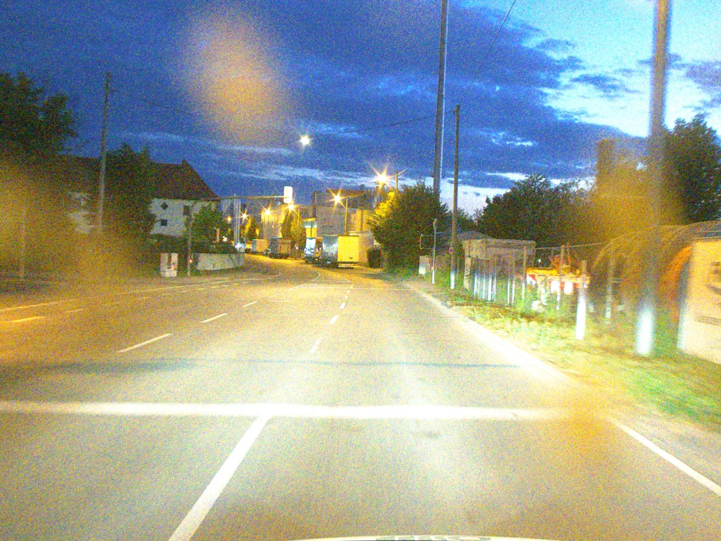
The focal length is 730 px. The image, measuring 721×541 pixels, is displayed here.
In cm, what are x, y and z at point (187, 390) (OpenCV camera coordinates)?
(-201, 133, 859)

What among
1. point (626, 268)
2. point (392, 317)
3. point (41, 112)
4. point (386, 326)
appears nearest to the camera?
point (626, 268)

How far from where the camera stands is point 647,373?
8939 millimetres

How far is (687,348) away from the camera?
430 inches

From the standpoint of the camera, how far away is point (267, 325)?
1762 centimetres

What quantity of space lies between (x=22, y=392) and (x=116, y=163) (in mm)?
42374

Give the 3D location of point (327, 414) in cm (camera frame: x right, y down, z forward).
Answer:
(-33, 140, 743)

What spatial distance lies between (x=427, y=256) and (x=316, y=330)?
4369cm

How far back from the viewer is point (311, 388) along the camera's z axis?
889 cm

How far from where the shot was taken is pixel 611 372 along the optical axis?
949cm

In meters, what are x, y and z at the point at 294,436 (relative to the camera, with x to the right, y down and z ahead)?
(-0.58, 1.39, 6.47)

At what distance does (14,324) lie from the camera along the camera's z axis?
52.4ft

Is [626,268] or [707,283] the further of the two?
[626,268]

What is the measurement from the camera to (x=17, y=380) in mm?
9260

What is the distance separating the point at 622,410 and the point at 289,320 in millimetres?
12326

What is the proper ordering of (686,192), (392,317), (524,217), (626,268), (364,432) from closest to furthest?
1. (364,432)
2. (626,268)
3. (392,317)
4. (686,192)
5. (524,217)

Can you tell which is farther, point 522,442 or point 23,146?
point 23,146

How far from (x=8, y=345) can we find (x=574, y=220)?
37.4m

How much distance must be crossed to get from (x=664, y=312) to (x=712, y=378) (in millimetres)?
3428

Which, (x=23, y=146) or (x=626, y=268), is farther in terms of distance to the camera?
(x=23, y=146)

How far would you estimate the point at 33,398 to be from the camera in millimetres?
8051

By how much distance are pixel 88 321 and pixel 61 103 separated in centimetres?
3496

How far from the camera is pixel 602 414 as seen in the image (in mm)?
7519
